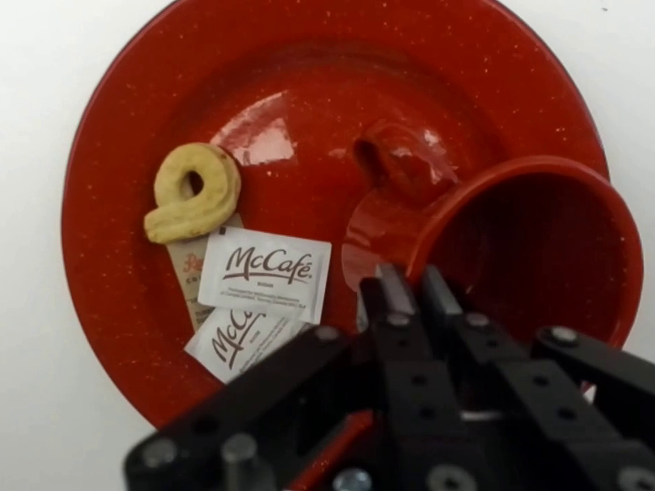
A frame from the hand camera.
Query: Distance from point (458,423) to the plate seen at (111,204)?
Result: 8.6 in
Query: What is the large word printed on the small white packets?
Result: The large printed word reads McCafé.
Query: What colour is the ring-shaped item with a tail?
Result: Pale yellow-tan
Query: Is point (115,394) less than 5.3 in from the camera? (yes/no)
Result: no
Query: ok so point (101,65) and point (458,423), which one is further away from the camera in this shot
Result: point (101,65)
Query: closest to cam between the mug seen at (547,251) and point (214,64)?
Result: the mug seen at (547,251)
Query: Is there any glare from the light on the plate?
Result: Yes, a bright patch of reflected light shows on its shiny surface.
